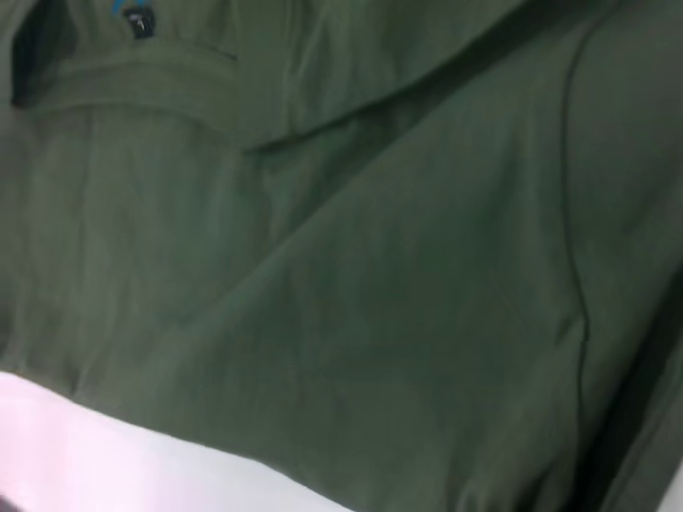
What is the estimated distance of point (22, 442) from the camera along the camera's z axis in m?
0.382

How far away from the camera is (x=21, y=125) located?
376 millimetres

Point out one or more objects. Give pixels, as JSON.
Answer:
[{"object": "shirt", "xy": [404, 277]}]

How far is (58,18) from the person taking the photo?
35.7 centimetres
